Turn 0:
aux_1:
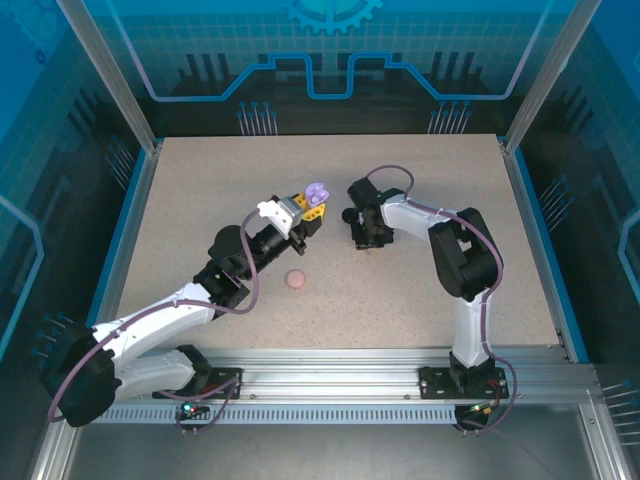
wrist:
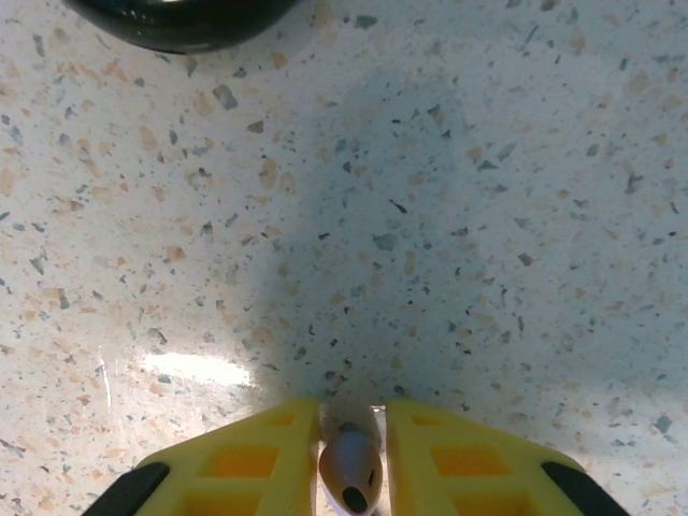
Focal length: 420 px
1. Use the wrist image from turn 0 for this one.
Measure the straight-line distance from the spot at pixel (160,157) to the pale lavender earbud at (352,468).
7.4 centimeters
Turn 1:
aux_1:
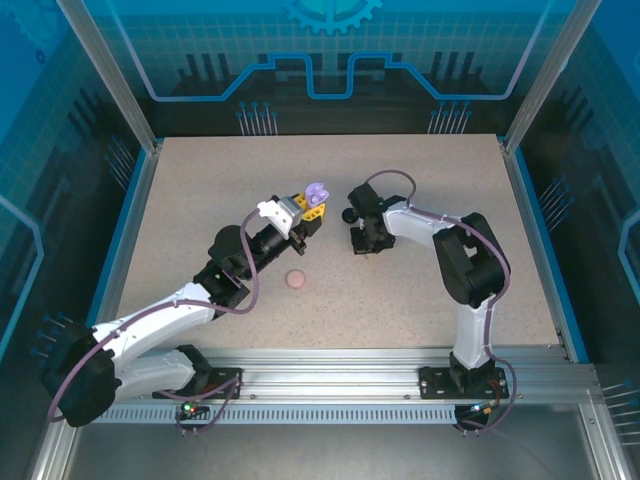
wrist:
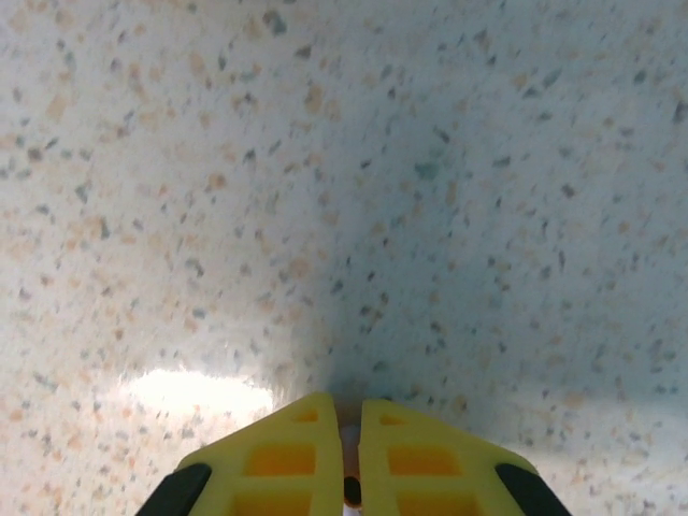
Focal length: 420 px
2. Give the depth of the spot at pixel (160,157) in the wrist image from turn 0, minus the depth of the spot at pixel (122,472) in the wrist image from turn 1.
-2.6 centimeters
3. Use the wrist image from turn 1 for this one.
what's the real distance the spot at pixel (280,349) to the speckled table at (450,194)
5.0 centimeters
